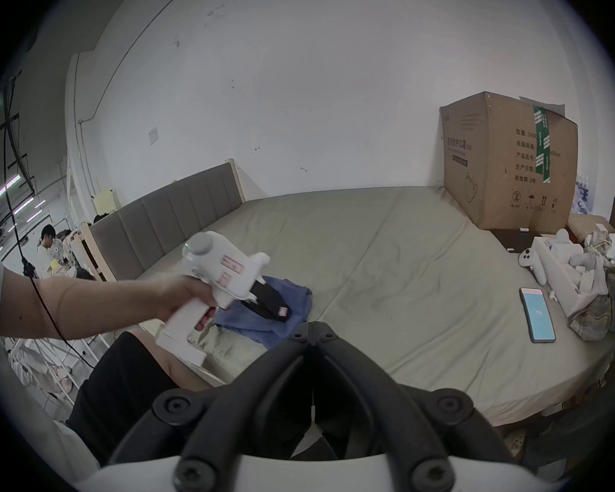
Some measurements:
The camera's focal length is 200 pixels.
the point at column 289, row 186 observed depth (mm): 1424
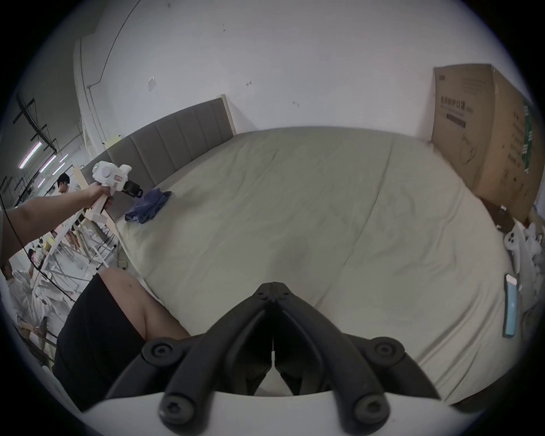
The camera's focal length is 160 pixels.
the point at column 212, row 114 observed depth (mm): 1013
